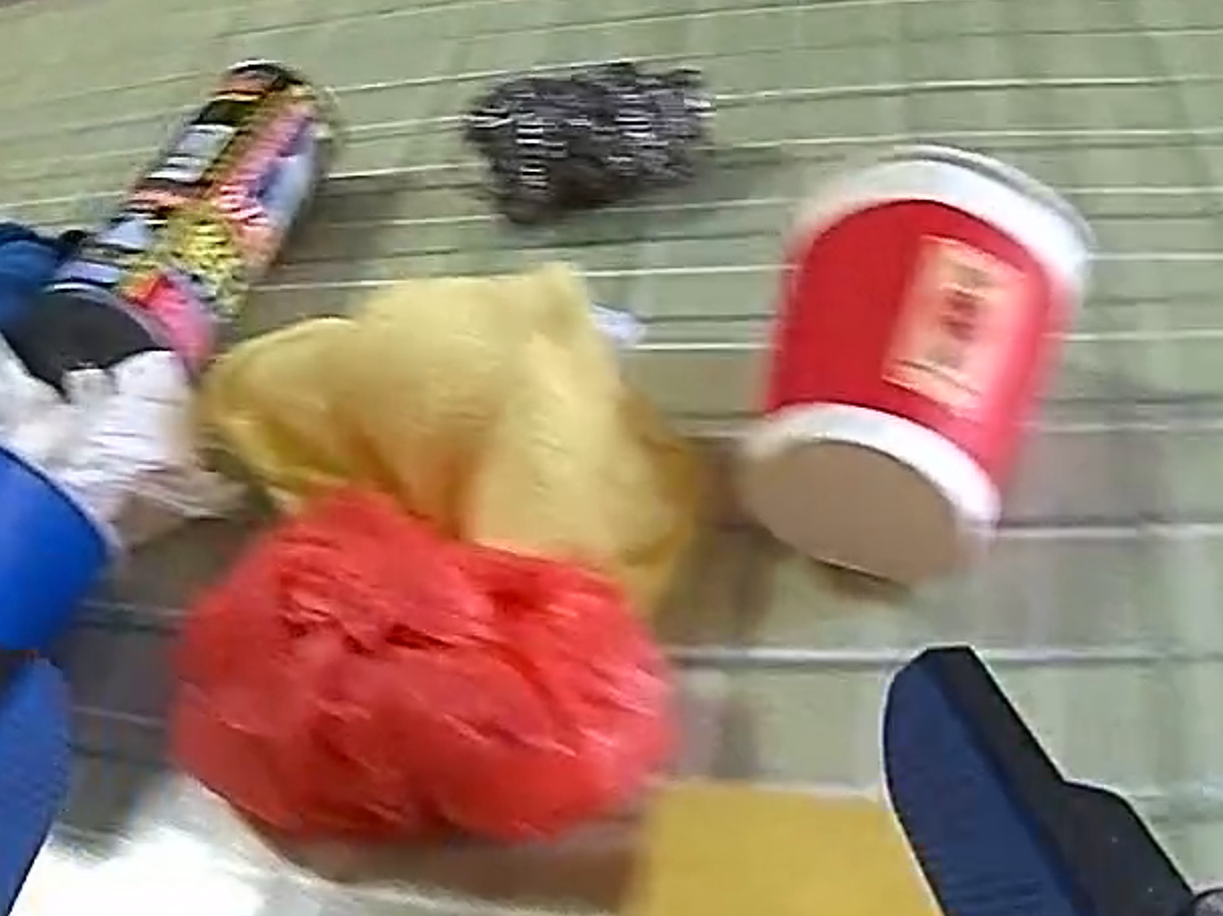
If the upturned red cup were pushed a little toward the right edge of the frame, would it get farther from the centre?
Answer: yes
Suppose a tracker confused the two and placed the steel scourer at the upturned red cup's location. In the image, is its error toward the left or right?
Answer: right
With scissors working down from the picture's top, which of the steel scourer or the upturned red cup do they reach first?
Answer: the steel scourer
